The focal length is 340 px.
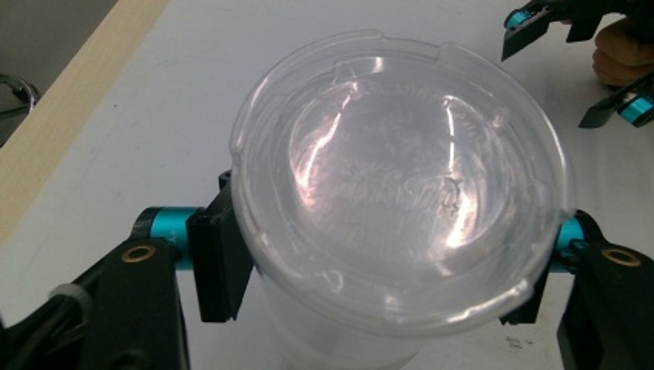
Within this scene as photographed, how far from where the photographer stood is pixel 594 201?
9.96 inches

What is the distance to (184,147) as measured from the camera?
0.866 feet

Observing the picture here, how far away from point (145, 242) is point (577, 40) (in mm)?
329

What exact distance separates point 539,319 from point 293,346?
156 millimetres

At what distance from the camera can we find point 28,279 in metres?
0.21

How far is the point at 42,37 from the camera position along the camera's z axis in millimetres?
1205

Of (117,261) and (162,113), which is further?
(162,113)

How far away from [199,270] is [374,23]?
328 millimetres

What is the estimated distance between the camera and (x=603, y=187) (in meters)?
0.26

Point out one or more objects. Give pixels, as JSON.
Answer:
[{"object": "clear plastic lid", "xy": [401, 176]}]

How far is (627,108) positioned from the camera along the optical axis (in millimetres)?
206

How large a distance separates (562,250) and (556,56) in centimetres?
32.9

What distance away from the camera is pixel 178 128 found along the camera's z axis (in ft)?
0.89

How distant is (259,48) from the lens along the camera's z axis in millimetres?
317

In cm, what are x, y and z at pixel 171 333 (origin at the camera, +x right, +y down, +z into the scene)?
(-2.4, 2.3, 5.1)

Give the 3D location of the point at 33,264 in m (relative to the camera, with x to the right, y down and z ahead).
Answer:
(-0.194, 0.052, 0.219)

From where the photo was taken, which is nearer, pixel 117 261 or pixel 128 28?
pixel 117 261
